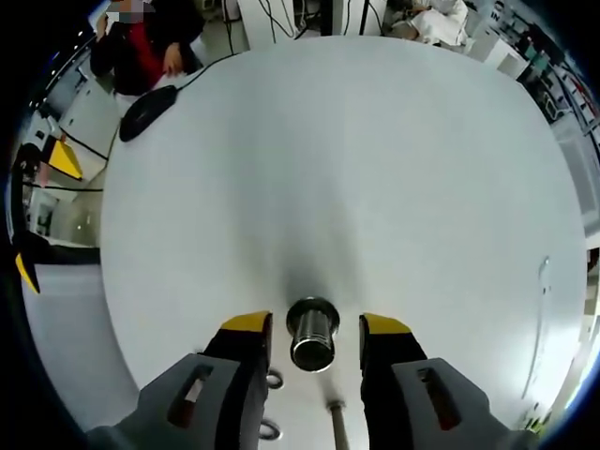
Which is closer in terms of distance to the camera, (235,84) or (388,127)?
(388,127)

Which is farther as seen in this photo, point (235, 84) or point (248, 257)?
point (235, 84)

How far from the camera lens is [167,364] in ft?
0.43

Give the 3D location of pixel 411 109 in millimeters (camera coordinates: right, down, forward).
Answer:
(116, -135, 170)

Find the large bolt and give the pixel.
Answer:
[311, 332]

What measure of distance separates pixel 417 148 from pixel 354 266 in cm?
12.9

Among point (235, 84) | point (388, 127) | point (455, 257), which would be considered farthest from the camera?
point (235, 84)

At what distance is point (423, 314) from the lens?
0.435 ft

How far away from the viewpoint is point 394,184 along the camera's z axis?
15.4 centimetres

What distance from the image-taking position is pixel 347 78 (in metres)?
0.18

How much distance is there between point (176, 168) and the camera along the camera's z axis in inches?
6.63

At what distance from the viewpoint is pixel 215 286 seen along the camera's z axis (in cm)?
14.5

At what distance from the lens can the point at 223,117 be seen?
177 mm

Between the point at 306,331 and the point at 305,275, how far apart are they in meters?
0.06

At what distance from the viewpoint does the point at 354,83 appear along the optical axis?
17.8 cm

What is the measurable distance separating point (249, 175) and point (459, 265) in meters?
0.20

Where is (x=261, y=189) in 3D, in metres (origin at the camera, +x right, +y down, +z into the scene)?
(-0.038, -0.033, 0.158)

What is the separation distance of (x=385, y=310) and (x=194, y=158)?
0.728ft
